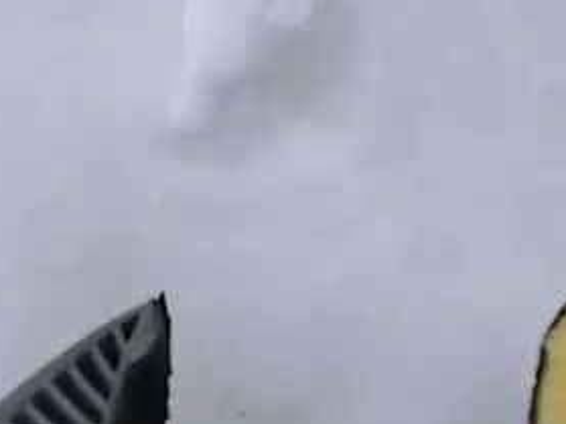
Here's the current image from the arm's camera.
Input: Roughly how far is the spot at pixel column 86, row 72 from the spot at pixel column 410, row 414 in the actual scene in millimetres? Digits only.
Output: 121
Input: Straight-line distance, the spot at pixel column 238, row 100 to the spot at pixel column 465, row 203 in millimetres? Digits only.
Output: 56
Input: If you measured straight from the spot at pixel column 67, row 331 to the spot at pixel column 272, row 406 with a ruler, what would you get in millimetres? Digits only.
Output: 59
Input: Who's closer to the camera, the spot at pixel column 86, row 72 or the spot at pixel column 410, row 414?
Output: spot at pixel column 86, row 72
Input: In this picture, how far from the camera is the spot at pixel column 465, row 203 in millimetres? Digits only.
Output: 209
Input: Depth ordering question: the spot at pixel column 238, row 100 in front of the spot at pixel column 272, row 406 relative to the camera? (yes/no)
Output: yes
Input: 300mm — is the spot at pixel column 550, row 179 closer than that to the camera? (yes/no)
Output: yes
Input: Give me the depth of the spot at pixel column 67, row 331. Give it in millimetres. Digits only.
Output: 247
